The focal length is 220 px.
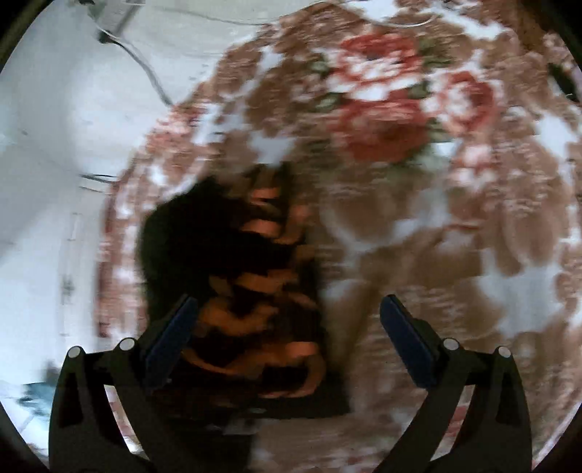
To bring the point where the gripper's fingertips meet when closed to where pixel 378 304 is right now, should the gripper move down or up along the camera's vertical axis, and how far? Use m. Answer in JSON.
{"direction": "down", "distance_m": 0.034}

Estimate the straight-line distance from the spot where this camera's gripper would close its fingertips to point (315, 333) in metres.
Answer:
0.128

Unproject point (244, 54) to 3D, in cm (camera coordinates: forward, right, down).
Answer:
(41.1, -11.6, -45.5)

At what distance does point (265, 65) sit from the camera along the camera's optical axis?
0.386m

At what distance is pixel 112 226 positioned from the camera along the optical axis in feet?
2.415

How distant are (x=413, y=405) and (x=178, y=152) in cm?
68.9

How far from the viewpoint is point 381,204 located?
9.42 inches

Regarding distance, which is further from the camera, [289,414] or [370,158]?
[370,158]

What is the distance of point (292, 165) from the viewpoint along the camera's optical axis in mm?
320

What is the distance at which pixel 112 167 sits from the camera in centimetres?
88.9

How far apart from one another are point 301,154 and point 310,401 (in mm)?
325

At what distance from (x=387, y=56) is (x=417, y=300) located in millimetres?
378

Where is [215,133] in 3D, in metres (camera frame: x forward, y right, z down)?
(0.456, -0.172, -0.236)

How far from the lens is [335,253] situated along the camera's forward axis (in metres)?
0.256

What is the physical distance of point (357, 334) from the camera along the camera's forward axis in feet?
0.701

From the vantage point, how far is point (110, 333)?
590 mm

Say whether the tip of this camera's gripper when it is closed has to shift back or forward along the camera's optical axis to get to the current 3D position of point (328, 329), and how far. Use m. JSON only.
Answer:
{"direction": "forward", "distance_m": 0.102}

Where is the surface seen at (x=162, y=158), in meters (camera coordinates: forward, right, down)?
(0.562, -0.387, -0.236)

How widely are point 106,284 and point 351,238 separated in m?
0.977

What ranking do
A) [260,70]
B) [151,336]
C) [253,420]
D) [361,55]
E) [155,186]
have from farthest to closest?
[155,186] → [260,70] → [361,55] → [253,420] → [151,336]

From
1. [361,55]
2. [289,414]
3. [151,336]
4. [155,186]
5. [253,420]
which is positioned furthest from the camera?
[155,186]

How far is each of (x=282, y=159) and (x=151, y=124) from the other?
2.260 ft

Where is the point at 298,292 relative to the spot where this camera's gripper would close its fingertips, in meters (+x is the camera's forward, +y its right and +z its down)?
(0.124, 0.008, 0.028)

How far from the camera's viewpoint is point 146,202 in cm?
58.2

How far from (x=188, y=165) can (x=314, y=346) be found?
48.5 centimetres

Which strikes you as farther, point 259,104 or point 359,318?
point 259,104

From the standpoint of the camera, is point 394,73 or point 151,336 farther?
point 394,73
